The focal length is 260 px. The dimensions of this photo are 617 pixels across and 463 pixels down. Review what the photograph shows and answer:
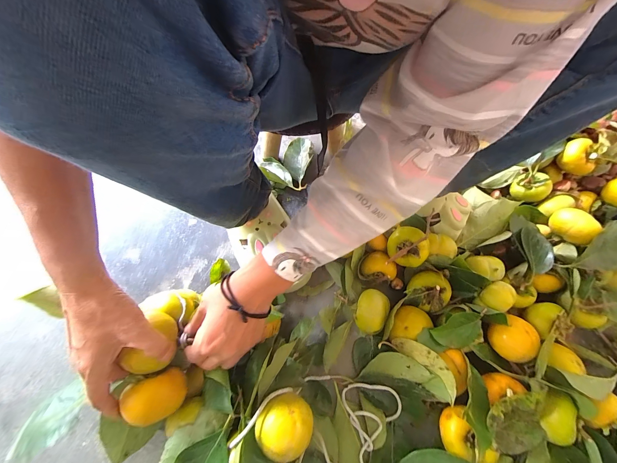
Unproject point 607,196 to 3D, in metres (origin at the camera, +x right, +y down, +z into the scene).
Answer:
(0.582, -0.068, 0.513)

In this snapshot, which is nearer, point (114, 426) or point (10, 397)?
point (114, 426)

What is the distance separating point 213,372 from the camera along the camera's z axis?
313 mm

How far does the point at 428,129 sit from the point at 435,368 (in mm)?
339

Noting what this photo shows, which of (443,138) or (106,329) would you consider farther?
(106,329)

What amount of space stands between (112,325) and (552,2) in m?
0.409

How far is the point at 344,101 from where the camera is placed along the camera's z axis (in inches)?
13.93

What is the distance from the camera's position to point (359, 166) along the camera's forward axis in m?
0.241

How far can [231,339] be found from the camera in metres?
0.280

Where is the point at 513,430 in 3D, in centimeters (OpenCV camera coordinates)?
(28.4, 27.7, 36.6)

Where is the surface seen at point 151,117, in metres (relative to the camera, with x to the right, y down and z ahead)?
(-0.062, -0.045, 0.103)

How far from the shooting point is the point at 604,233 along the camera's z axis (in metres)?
0.447

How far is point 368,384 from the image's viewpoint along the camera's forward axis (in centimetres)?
41.5

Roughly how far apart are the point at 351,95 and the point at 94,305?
365 mm

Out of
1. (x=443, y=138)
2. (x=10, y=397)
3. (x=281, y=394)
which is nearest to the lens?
(x=443, y=138)

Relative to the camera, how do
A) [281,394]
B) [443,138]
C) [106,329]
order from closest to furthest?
1. [443,138]
2. [106,329]
3. [281,394]

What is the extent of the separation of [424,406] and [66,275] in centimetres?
49.1

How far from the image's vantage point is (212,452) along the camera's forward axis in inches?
11.35

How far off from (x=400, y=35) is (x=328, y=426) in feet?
1.588

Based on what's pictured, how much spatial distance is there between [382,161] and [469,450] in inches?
16.15

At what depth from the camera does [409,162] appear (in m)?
0.223

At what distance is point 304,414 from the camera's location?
296 millimetres

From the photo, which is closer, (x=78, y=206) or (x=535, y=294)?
(x=78, y=206)
